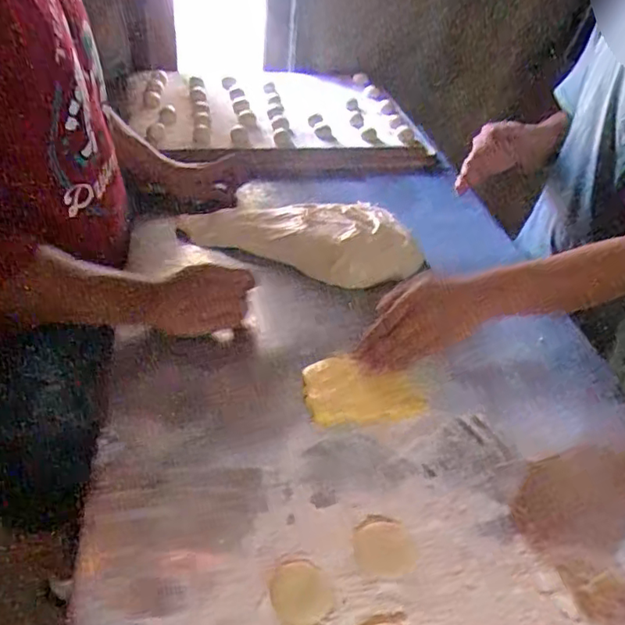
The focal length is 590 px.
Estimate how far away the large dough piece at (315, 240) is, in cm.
93.2
